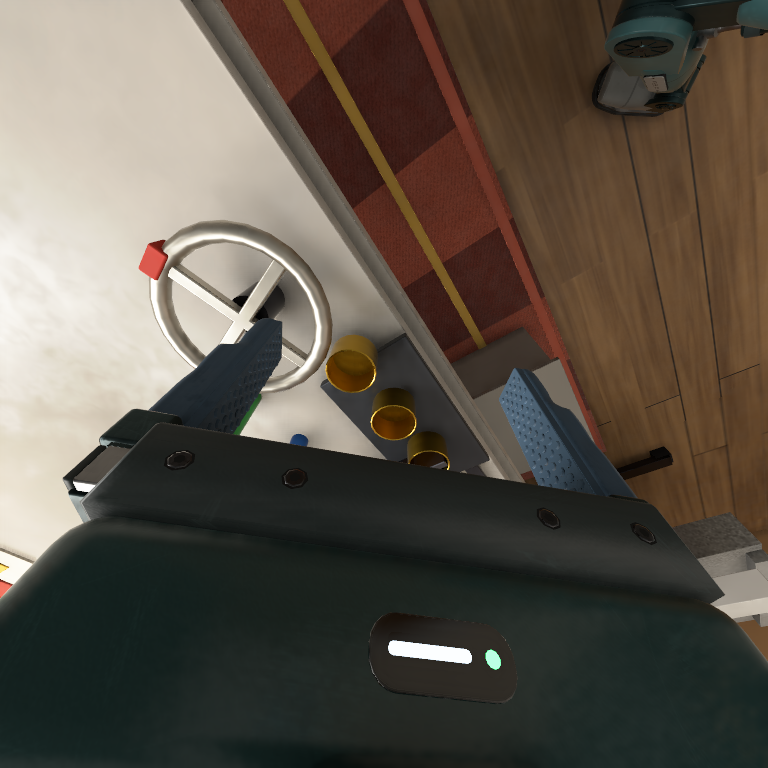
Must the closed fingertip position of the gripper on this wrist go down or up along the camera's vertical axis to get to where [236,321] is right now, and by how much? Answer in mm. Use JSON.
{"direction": "up", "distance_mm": 44}

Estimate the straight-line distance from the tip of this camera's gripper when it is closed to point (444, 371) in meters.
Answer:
0.256

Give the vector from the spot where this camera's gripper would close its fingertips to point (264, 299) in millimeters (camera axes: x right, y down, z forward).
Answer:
(-106, -60, 109)

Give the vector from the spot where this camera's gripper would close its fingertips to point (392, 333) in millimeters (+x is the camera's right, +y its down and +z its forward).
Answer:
(3, -45, 193)

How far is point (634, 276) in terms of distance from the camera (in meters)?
1.017

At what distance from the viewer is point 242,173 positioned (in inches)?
10.60

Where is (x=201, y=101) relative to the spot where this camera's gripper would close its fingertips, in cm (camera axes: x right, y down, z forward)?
(-14.9, -20.9, 9.2)

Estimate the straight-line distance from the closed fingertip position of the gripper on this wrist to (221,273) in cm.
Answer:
25.7

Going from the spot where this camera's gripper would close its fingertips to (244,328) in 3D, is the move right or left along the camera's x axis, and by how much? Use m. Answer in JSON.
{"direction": "left", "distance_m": 0.129}

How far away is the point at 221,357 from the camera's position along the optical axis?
10.8 centimetres

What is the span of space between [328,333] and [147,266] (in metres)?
0.146

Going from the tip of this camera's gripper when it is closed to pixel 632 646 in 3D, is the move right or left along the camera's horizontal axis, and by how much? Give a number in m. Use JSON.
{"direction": "right", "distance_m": 0.029}

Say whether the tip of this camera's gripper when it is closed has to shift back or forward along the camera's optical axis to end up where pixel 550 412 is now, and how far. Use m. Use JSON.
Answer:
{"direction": "back", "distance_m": 0.030}

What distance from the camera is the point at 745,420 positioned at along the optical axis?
131.6 centimetres

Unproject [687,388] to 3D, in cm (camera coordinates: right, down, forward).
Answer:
(120.0, 1.8, 124.1)

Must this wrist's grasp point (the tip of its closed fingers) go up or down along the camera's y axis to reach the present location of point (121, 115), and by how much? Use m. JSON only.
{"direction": "up", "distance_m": 0.204}

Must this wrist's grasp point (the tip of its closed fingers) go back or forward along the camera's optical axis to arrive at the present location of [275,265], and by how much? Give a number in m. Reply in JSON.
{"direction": "forward", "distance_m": 0.093}

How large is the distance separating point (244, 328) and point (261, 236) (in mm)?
80

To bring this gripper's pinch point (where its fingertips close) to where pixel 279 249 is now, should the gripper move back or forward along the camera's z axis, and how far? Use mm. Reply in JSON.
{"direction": "forward", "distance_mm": 85}

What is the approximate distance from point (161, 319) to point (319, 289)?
0.466 feet
